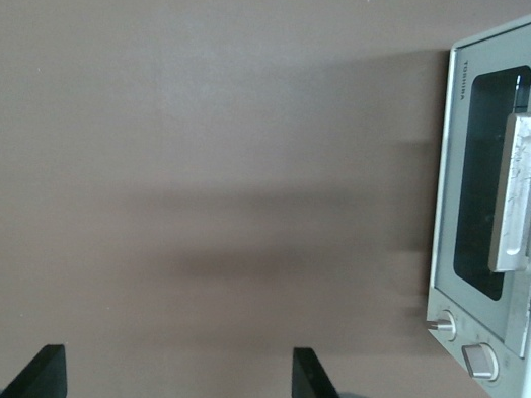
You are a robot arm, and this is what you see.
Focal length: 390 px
[request] Check whether the silver bar handle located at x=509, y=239 sits less than 10 cm away from the jaw tips. Return a boolean.
[reply] False
